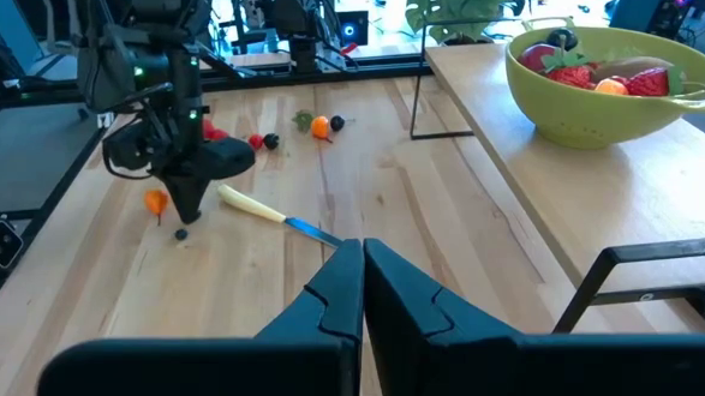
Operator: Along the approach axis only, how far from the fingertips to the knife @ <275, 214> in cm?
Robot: 35.6 centimetres.
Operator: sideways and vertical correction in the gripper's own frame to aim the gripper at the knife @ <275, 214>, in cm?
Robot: 8.2 centimetres to the left, 14.1 centimetres down.
